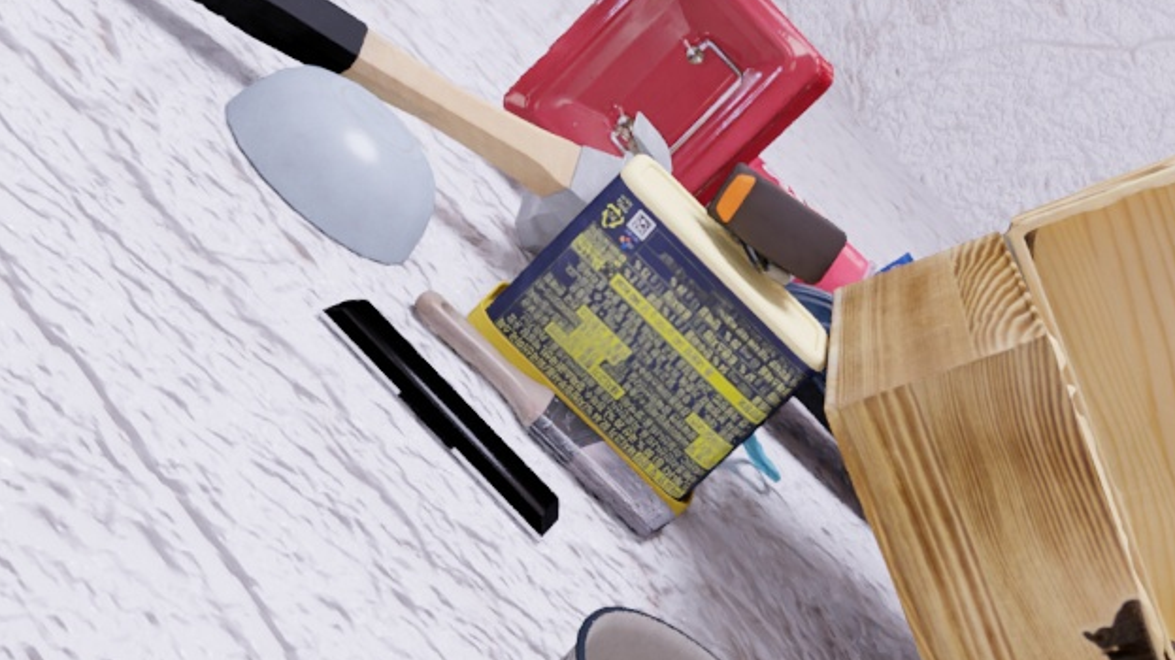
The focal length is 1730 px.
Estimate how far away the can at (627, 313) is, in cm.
80.6
